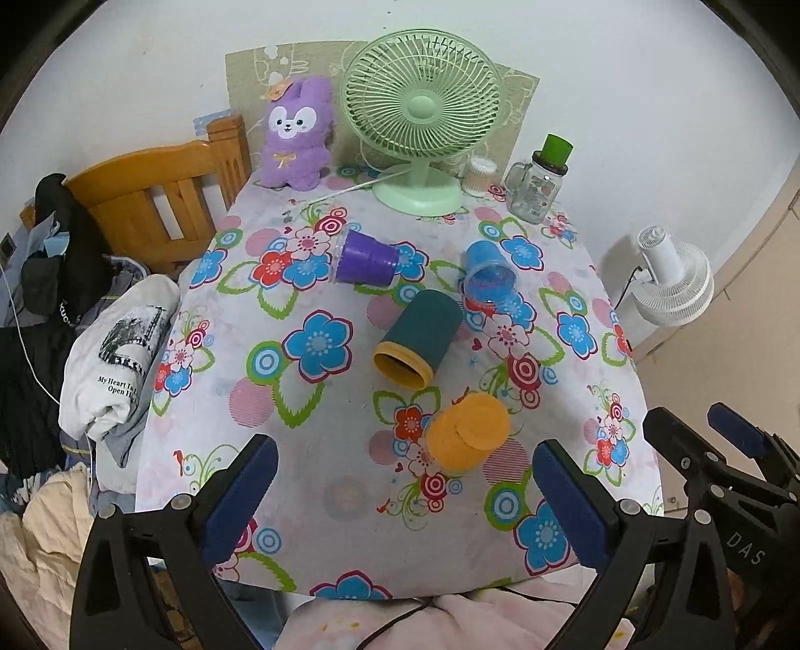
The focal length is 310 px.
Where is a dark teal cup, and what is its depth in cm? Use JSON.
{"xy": [420, 337], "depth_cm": 31.8}
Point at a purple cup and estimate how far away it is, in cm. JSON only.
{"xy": [368, 257], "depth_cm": 36.5}
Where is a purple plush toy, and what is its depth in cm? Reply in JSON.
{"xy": [297, 138], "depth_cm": 42.3}
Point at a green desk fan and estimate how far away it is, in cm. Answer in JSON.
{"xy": [422, 117], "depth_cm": 31.3}
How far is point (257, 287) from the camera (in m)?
0.39
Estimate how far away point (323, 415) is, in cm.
31.9
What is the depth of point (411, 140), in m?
0.35
